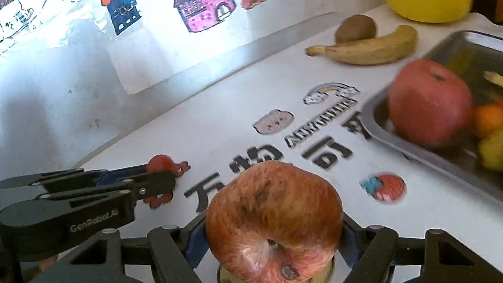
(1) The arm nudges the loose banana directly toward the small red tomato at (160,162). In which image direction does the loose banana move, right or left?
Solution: left
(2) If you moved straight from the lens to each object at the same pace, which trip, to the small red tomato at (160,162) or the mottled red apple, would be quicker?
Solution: the mottled red apple
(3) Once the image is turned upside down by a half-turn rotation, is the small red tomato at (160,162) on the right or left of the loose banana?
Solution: right
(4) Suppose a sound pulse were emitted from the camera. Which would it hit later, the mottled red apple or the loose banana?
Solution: the loose banana
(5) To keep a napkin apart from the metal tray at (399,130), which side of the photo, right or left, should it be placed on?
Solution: left
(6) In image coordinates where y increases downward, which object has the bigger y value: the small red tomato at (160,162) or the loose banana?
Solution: the small red tomato
